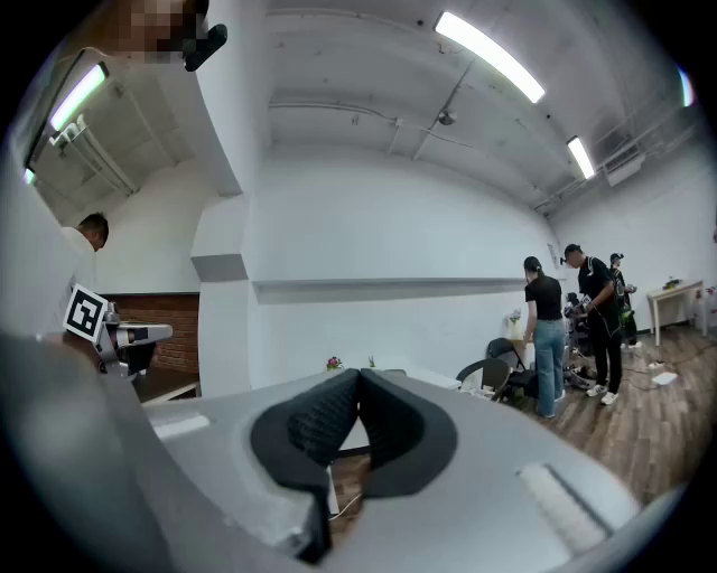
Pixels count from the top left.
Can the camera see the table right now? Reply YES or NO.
YES
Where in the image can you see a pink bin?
I can't see the pink bin here.
